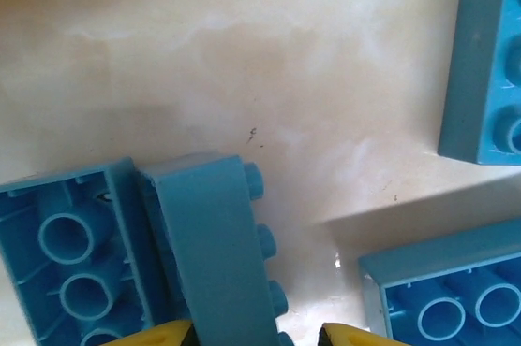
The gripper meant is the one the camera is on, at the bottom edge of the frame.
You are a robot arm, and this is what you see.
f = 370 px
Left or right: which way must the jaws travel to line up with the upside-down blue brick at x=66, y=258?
left
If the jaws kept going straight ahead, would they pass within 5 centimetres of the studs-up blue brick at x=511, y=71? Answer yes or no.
No.
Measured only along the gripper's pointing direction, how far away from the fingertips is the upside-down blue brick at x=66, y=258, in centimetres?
0.8
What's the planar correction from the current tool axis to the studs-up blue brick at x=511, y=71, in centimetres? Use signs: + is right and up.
(5.9, 6.3)
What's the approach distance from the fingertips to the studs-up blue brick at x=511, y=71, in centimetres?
2.2
